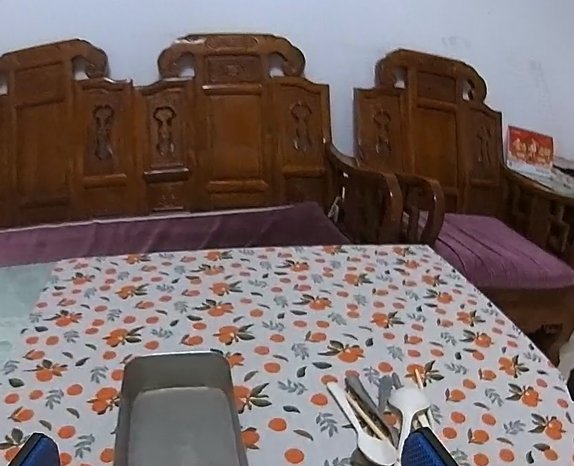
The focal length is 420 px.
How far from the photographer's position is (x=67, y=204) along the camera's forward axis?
1371 millimetres

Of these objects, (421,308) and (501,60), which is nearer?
(421,308)

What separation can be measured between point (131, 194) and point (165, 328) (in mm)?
938

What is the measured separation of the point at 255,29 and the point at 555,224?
1296 millimetres

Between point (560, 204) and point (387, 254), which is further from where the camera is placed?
point (560, 204)

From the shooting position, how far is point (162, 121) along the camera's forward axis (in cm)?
142.2

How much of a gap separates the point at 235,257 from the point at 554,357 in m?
1.27

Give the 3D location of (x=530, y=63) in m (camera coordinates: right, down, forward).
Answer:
(1.152, -0.846, 1.649)

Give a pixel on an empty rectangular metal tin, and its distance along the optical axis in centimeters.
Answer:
(182, 447), 39.1 centimeters

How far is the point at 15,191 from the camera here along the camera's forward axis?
4.340 feet

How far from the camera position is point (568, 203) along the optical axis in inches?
50.84

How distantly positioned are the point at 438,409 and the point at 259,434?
0.23 metres

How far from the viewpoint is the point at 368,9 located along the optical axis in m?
1.49

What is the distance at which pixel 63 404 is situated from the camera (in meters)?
0.43

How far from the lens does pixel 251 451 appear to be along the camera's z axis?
398 mm

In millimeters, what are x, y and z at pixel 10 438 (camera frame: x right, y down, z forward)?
(-312, 223, 362)

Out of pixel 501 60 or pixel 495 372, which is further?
pixel 501 60

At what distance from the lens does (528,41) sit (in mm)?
1623
